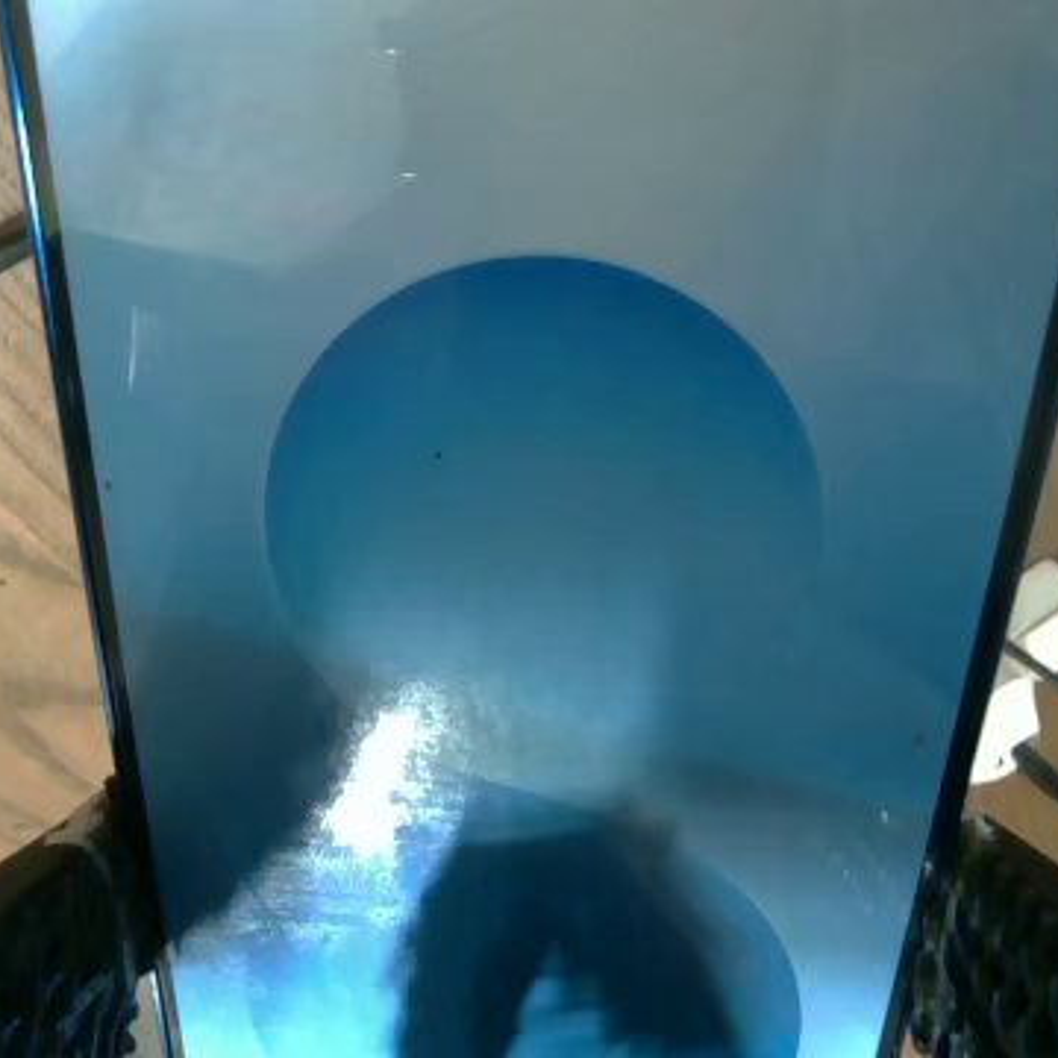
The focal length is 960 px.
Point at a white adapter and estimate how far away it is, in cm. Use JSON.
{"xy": [1053, 606], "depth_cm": 44.8}
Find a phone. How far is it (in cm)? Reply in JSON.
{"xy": [565, 292], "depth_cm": 7.1}
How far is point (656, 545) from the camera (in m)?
0.078
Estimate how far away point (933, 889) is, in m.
0.091
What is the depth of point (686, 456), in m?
0.076
